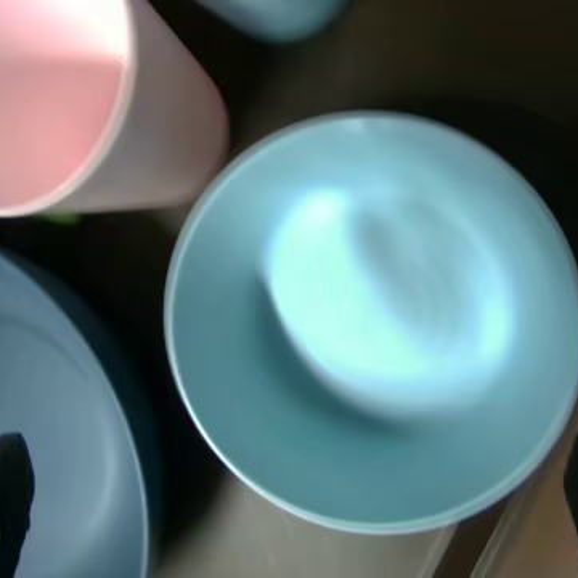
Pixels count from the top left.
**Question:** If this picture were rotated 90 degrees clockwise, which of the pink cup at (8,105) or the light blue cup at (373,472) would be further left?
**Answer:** The light blue cup.

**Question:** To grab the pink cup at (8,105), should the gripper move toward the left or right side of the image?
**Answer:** Left.

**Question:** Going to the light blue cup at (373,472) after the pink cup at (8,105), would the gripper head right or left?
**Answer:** Right.

